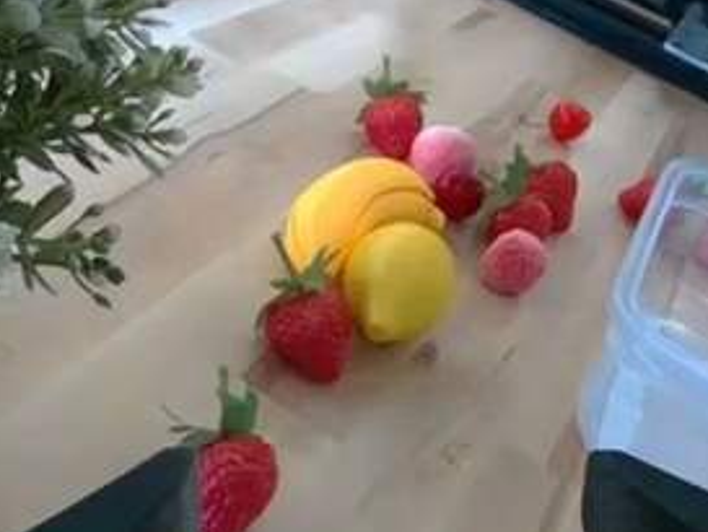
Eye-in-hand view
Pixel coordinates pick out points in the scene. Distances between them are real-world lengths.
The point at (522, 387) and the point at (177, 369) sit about 120 millimetres from each other.
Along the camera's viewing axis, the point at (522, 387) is 295 millimetres out.
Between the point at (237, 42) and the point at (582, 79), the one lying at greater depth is the point at (582, 79).
